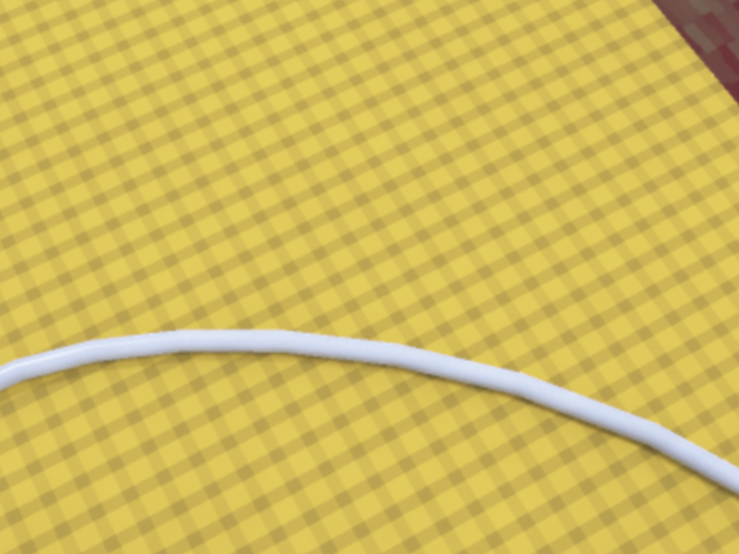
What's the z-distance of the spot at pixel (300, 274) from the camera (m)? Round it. approx. 0.29 meters
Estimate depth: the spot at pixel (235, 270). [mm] approx. 291 millimeters
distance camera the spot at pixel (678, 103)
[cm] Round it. approx. 31 centimeters
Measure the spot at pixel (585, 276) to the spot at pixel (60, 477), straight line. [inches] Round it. approx. 6 inches
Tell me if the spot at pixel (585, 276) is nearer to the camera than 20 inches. yes
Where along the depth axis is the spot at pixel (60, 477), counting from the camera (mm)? approx. 266 millimeters
